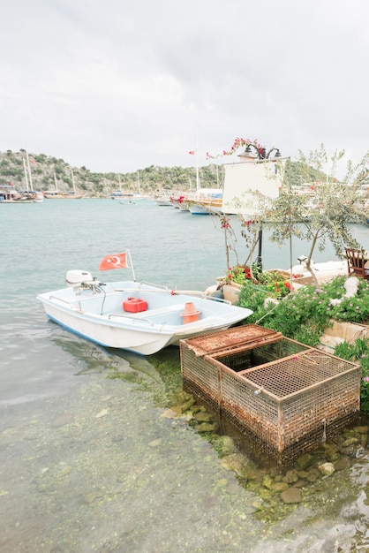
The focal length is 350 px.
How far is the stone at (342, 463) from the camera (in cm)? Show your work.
Edges: (334, 463), (351, 463)
Physical size: about 20.8 cm
Size in the image = 351 - 334 = 17 px
Distance from the camera = focal length * physical size / size in the image = 350 * 20.8 / 17 = 428.2 cm
